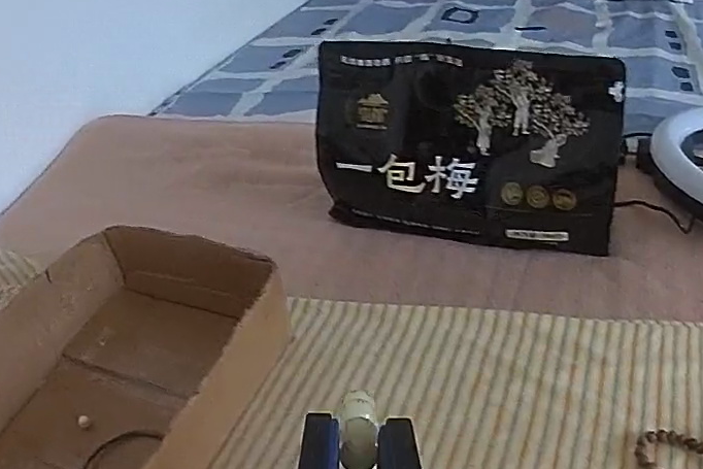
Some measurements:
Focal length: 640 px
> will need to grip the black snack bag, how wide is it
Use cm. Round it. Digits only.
15
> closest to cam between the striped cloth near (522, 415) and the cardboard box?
striped cloth
